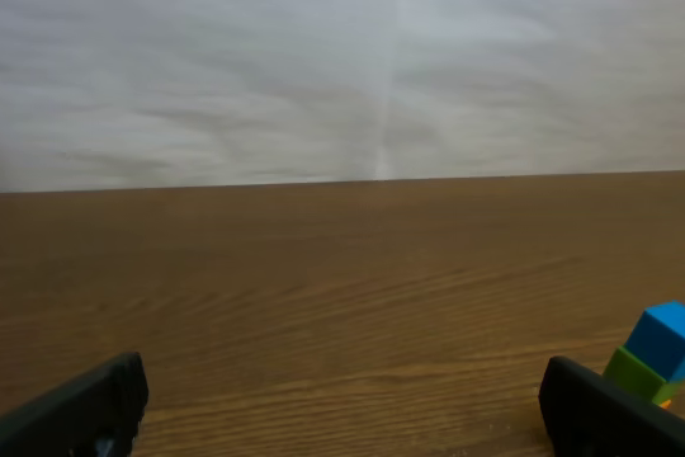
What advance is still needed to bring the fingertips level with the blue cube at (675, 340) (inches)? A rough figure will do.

Around 4 in to go.

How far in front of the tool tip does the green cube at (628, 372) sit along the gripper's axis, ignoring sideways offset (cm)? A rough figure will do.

11 cm in the pointing direction.

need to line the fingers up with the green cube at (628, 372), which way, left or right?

Right, I think.

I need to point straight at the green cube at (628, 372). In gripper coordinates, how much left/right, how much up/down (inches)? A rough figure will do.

Shift 6 in to the right and 4 in down.

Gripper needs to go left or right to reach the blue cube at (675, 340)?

The answer is right.

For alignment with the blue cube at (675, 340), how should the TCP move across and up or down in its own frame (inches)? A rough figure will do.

To line the gripper up with the blue cube at (675, 340) in its own frame, it should move 7 in to the right and 3 in down.

